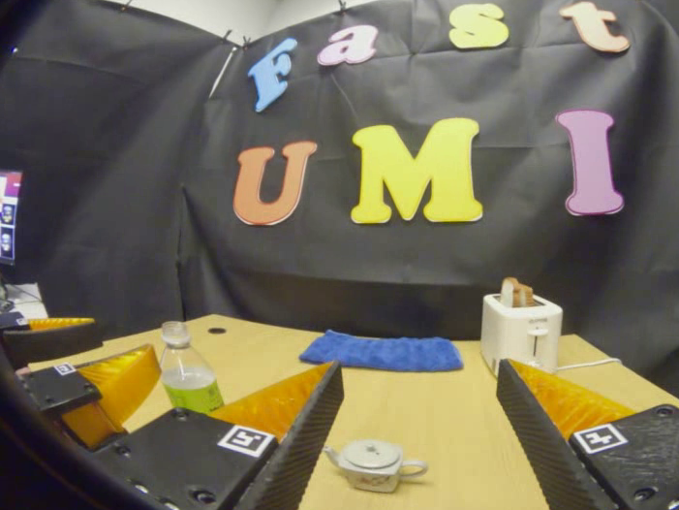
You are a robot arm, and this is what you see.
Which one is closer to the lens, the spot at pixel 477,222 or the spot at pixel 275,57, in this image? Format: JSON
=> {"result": "spot at pixel 477,222"}
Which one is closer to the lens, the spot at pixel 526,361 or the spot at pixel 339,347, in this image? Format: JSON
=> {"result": "spot at pixel 526,361"}
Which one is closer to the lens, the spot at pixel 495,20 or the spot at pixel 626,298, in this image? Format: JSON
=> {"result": "spot at pixel 626,298"}
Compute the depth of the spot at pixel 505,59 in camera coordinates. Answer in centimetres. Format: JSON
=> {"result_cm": 66.5}
